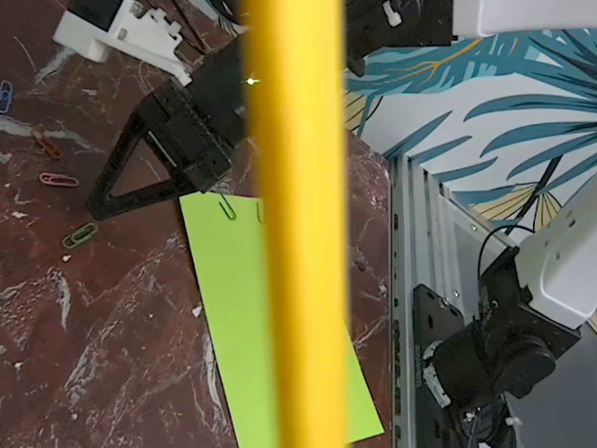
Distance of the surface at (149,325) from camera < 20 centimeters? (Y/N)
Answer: N.
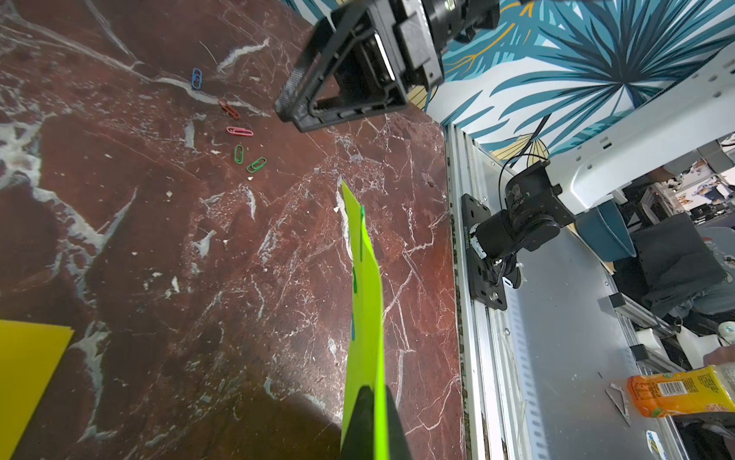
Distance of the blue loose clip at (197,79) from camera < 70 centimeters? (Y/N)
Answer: Y.
